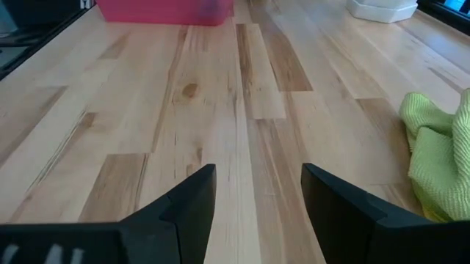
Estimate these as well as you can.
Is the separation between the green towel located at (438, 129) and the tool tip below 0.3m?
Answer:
yes
